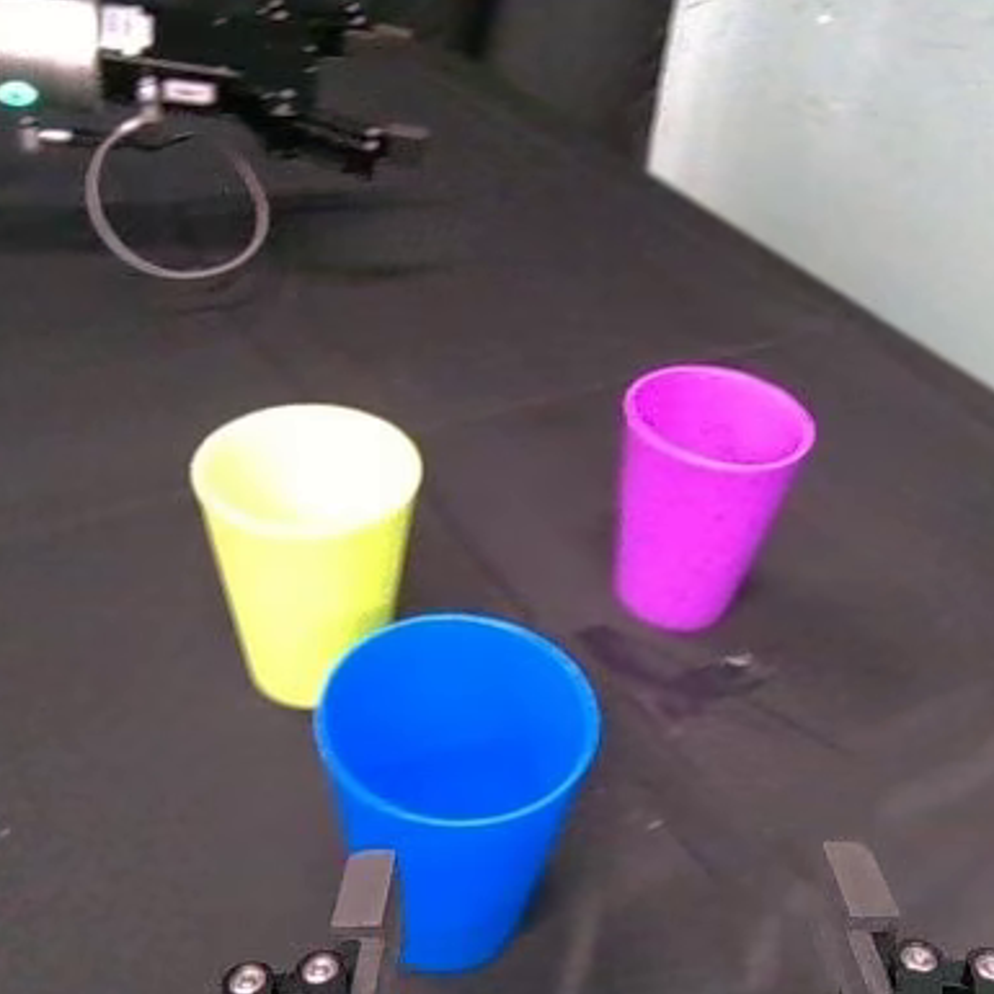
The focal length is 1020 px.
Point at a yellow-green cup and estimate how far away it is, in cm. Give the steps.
Pixel: (308, 489)
Endpoints: (220, 578), (408, 522)
Apparent size = √((408 - 220)² + (578 - 522)²) = 196 px
True size ≈ 5.8 cm
Depth = focal length × true size / apparent size = 1020 × 5.8 / 196 = 30.2 cm
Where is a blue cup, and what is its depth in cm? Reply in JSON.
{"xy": [458, 721], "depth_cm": 27.7}
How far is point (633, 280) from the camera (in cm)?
60.9
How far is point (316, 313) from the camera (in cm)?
52.8
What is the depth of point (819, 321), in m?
0.598
